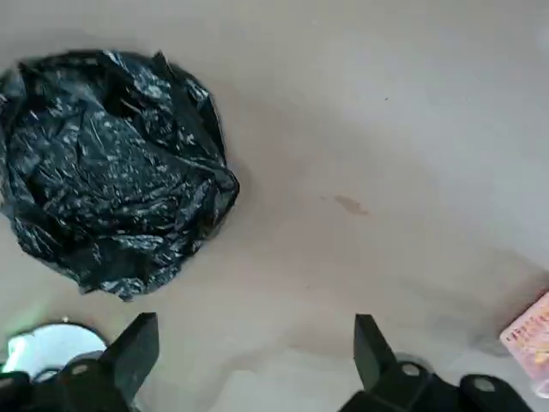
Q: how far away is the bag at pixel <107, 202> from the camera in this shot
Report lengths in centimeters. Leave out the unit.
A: 52.5
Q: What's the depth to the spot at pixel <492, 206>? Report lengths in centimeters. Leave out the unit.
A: 68.0
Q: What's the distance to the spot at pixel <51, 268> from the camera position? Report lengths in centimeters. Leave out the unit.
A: 50.0
